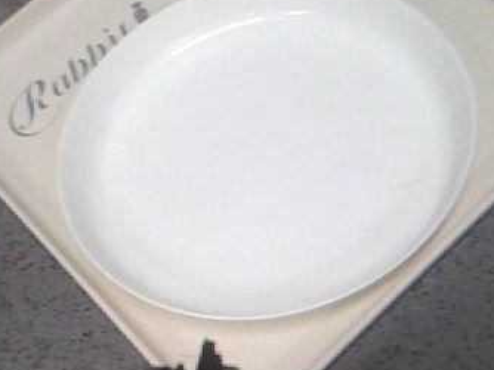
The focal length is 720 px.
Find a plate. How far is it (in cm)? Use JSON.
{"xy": [269, 145], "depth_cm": 33.4}
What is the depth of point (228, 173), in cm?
33.3
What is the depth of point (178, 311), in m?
0.30
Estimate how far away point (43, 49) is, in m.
0.41
